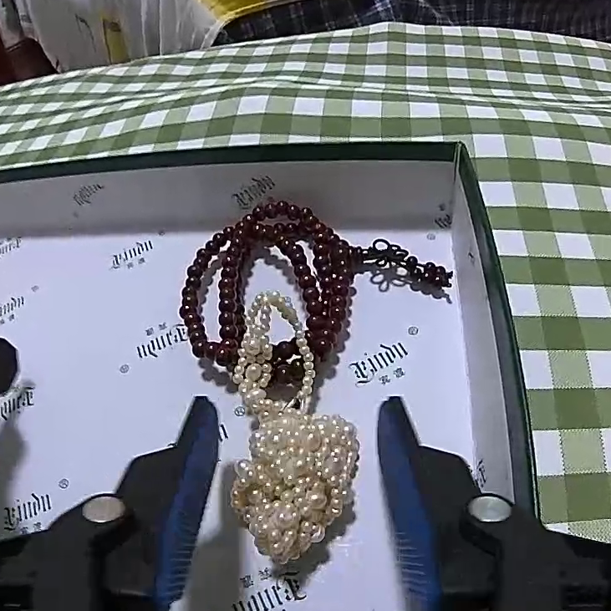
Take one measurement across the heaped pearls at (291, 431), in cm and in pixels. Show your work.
True size ≈ 2.7 cm
Edges: (251, 431), (356, 432)
Size in pixels = √((356 − 251)² + (432 − 431)²) = 105 px
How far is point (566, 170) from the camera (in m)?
0.21
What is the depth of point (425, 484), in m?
0.09
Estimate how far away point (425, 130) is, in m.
0.23
